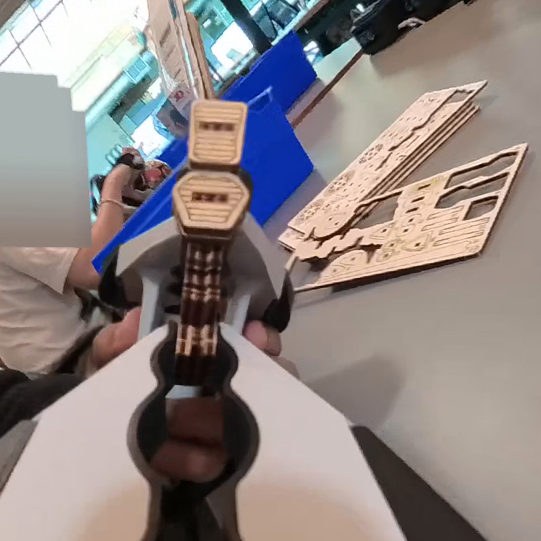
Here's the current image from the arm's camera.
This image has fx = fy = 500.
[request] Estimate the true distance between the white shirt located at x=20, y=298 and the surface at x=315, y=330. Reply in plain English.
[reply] 1.01 meters or so.
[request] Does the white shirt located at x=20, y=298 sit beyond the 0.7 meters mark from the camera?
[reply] Yes.
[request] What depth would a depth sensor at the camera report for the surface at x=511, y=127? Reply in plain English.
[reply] Roughly 0.38 meters from the viewpoint.
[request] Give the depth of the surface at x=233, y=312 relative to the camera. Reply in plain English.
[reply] Looks like 0.18 meters.
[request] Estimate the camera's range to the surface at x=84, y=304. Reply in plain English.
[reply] 1.22 meters, roughly.
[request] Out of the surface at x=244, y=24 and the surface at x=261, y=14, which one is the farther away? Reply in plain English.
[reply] The surface at x=261, y=14, by depth.
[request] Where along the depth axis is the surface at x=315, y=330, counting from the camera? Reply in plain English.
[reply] 0.34 meters from the camera.
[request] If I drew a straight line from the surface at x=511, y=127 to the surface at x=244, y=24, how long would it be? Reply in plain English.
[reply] Around 1.59 meters.
